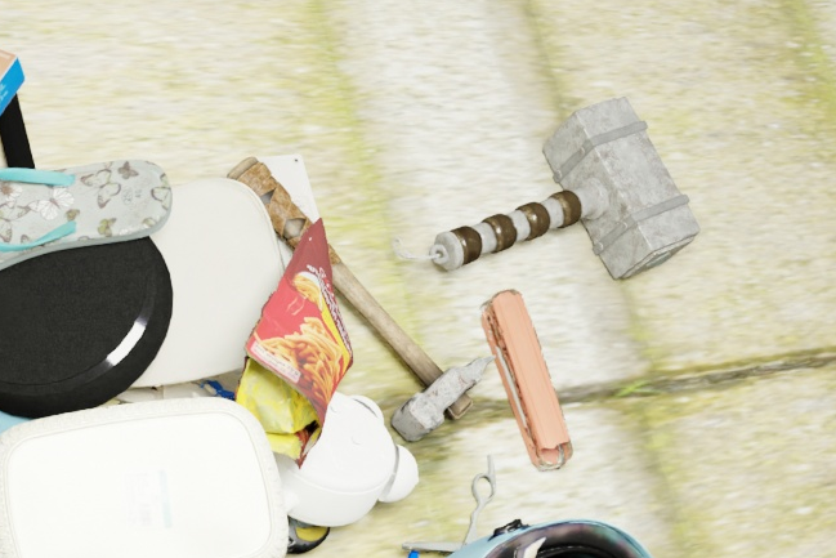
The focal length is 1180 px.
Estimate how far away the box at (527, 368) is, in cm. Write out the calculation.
Opposite edges: (497, 292), (559, 467)
Physical size ≈ 18.4 cm
Size in the image = √((559 − 497)² + (467 − 292)²) = 186 px
Depth = focal length × physical size / size in the image = 1180 × 18.4 / 186 = 116.7 cm
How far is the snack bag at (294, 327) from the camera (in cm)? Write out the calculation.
Opposite edges: (322, 221), (244, 407)
Physical size ≈ 17.0 cm
Size in the image = √((322 − 244)² + (407 − 221)²) = 202 px
Depth = focal length × physical size / size in the image = 1180 × 17.0 / 202 = 99.3 cm
